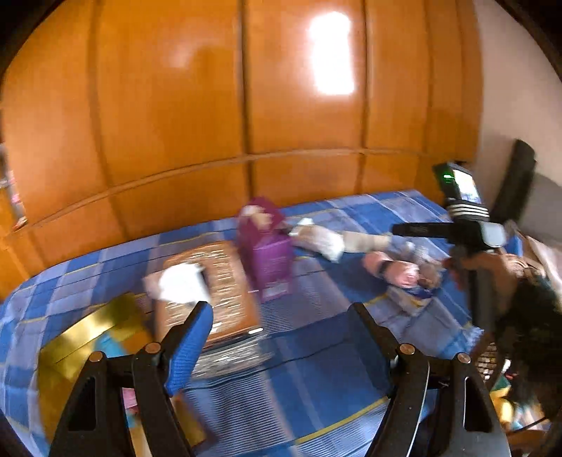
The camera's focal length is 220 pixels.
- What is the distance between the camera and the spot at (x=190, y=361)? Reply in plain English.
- 3.1 inches or so.
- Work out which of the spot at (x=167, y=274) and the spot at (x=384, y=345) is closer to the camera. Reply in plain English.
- The nearer one is the spot at (x=384, y=345).
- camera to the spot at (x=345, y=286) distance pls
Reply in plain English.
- It's roughly 15.1 inches from the lens.
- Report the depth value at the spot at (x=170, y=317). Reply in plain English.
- 8.4 inches from the camera.
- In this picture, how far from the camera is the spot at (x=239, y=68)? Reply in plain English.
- 14.9 inches from the camera.
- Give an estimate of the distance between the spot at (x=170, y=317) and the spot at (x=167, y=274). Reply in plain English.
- About 2.0 inches apart.
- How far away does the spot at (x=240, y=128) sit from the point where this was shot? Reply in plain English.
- Close to 18.7 inches.
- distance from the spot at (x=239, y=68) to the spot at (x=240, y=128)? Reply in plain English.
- ~6.4 inches
